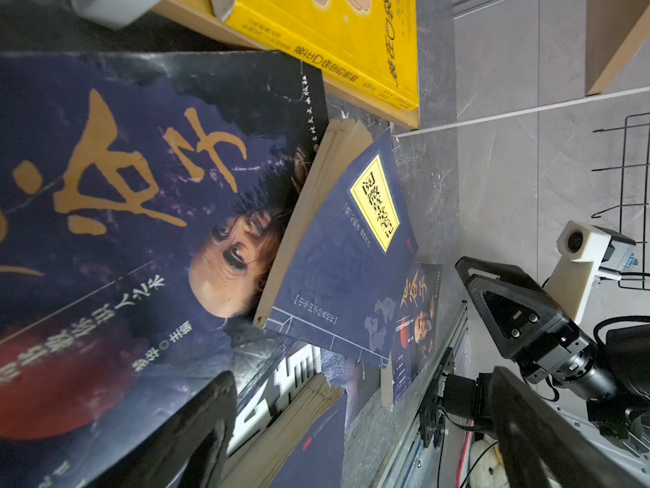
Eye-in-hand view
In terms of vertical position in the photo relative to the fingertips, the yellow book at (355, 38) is further up.
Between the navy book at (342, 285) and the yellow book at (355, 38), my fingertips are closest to the navy book.
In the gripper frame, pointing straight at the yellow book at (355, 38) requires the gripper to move up.
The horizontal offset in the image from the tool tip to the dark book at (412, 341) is 6.5 centimeters to the right.
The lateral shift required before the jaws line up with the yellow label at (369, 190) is 0.3 centimeters to the right.
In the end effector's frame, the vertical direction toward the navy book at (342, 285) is down.
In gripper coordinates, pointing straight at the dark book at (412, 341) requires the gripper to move down.
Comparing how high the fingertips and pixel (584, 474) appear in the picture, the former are higher.
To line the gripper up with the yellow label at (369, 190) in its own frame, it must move 2.6 centimeters up.
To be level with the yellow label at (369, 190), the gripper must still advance 12.5 centimeters.
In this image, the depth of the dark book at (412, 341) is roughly 36.9 centimeters.
